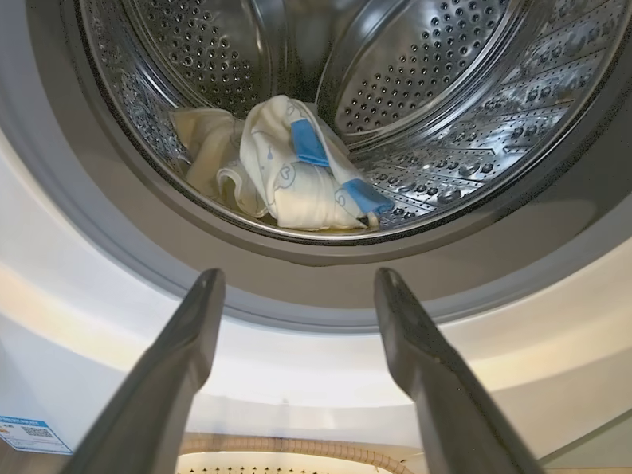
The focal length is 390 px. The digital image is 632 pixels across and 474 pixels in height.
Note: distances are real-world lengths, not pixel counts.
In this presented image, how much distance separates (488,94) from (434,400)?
479mm

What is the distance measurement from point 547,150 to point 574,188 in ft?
0.132

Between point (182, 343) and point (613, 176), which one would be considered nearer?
point (182, 343)

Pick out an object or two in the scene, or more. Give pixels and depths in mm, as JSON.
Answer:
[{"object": "steel drum", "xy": [429, 63], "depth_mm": 481}, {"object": "clothes", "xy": [295, 174], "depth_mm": 303}]

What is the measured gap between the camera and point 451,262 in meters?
0.270

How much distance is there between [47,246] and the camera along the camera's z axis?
204mm

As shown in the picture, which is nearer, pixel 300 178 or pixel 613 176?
pixel 613 176

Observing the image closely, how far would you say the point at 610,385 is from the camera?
31.3 cm

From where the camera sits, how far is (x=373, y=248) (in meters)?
0.305

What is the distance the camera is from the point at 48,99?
0.484 feet

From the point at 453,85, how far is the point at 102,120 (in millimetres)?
429

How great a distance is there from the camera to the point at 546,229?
0.234 meters

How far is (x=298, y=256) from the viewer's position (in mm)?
299

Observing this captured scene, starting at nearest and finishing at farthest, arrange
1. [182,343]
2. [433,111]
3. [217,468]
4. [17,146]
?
[182,343], [17,146], [217,468], [433,111]

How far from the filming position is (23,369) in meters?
0.276

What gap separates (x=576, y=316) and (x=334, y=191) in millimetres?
189

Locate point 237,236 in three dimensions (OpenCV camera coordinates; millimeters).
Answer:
(-58, 0, 287)

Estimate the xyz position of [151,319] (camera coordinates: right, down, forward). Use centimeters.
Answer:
(-11.0, 5.5, 25.8)
